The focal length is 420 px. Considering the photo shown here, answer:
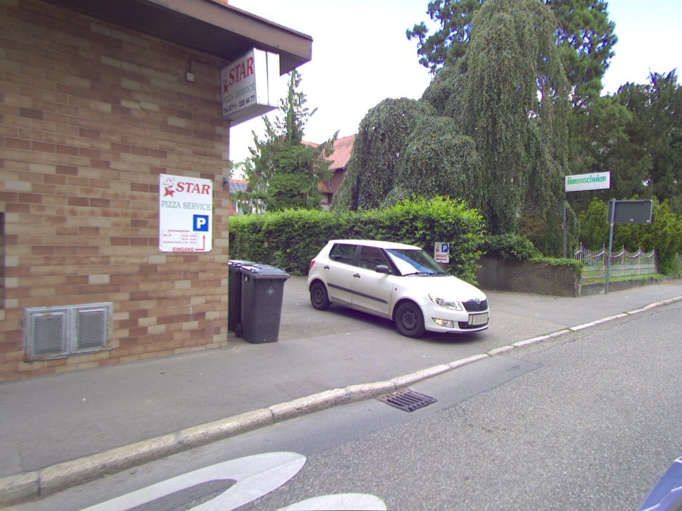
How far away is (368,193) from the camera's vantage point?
541 inches

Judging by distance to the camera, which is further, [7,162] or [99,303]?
[99,303]

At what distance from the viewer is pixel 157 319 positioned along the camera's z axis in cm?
512

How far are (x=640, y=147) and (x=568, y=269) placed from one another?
61.3 feet

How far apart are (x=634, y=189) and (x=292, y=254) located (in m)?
22.3

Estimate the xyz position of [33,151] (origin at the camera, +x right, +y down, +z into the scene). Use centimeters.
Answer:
(-309, -100, 430)

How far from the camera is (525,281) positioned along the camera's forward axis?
46.8ft

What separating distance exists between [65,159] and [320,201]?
110 ft

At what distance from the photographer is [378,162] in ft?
44.9

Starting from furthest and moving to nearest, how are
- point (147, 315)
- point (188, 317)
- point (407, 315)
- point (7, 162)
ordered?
1. point (407, 315)
2. point (188, 317)
3. point (147, 315)
4. point (7, 162)

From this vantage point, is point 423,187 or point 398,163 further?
point 398,163

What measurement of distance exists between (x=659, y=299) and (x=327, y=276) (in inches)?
433

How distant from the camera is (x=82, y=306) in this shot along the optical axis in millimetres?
4619

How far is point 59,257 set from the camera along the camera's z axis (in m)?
4.49

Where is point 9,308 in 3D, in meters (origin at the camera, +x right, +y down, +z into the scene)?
(-3.26, 0.50, 4.24)

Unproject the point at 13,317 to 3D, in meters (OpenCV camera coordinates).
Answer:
(-3.23, 0.58, 4.26)

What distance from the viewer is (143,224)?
4991 mm

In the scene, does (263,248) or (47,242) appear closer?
(47,242)

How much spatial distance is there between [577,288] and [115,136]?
13.3 m

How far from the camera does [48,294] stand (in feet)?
14.5

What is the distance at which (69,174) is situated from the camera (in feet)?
14.7

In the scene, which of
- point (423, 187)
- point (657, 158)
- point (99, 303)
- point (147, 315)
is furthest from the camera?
point (657, 158)

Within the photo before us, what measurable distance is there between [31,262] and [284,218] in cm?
1206
